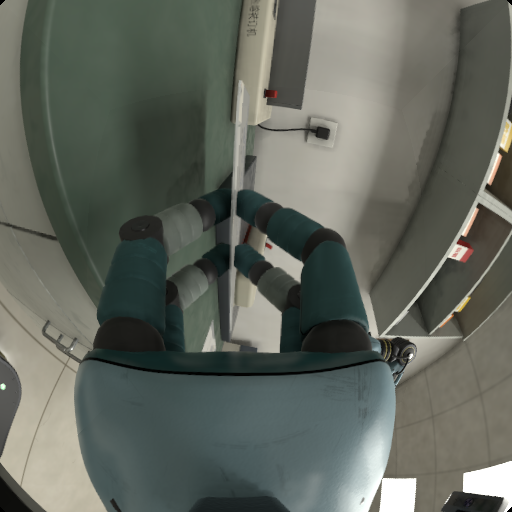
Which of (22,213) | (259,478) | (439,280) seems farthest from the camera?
(439,280)

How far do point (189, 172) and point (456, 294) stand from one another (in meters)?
1.024

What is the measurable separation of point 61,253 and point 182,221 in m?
0.138

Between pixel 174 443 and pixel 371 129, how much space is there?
0.741 meters

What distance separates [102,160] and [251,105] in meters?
0.282

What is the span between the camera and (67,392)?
664 millimetres

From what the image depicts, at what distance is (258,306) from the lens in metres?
1.130

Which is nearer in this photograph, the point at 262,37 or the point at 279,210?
the point at 279,210

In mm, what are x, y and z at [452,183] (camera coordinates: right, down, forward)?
(591, -218, 431)

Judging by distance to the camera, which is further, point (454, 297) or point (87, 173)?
point (454, 297)

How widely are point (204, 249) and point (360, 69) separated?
0.653 meters

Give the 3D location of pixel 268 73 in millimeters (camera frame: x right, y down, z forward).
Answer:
(23, -330, 292)

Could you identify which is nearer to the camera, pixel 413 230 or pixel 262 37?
pixel 262 37

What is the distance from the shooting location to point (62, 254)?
4.97 inches

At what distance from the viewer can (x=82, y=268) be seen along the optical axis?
106mm

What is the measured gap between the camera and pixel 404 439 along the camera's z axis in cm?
128.9

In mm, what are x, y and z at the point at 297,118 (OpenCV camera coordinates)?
(123, -409, 544)

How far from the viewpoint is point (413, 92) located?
0.396 metres

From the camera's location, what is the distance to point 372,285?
2.995ft

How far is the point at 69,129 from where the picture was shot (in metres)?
0.062

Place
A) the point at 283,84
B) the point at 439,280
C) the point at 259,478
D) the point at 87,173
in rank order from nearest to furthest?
1. the point at 259,478
2. the point at 87,173
3. the point at 283,84
4. the point at 439,280

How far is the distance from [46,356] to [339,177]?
143.1 cm

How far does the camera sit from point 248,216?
10.1 centimetres
